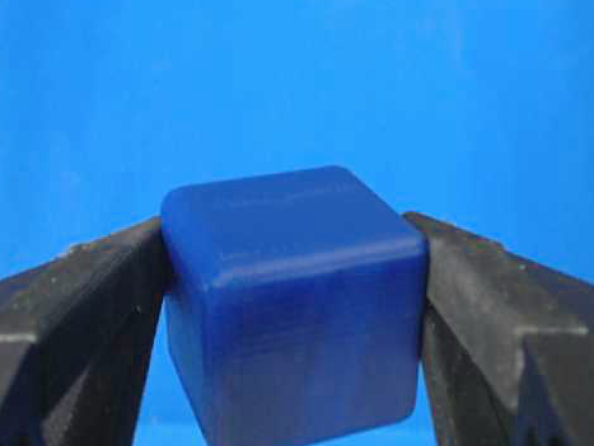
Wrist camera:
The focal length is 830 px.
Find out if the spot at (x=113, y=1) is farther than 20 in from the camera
No
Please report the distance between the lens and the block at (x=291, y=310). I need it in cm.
12.5 cm
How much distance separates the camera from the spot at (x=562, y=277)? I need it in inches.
4.5 in
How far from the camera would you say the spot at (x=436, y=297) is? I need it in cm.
12.7 cm
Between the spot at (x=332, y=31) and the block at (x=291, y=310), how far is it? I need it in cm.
30.2 cm
